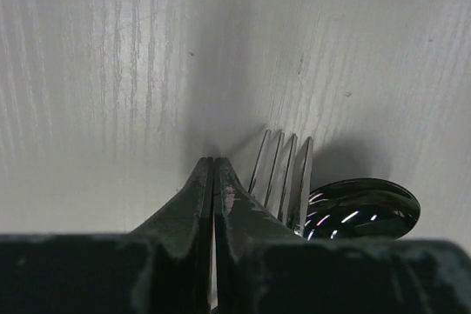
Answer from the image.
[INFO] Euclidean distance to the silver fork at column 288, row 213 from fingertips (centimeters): 3.5
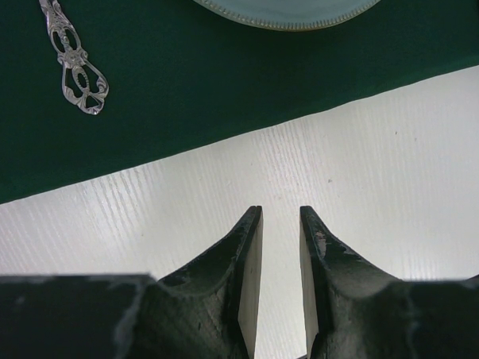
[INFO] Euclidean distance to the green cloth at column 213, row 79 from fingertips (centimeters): 12.0
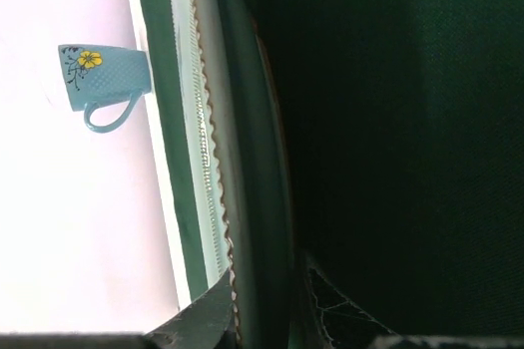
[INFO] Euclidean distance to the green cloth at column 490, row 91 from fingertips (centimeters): 9.2
